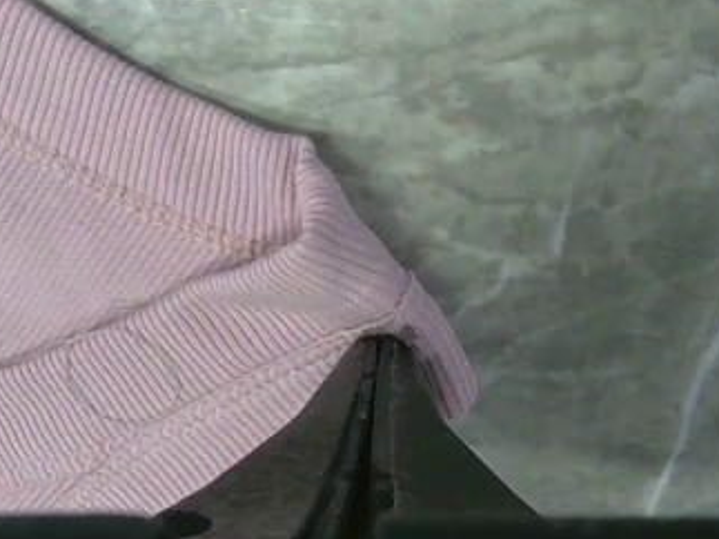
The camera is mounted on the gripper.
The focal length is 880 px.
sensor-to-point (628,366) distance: 15 cm.
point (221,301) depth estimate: 15 cm.
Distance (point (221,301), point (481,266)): 5 cm.
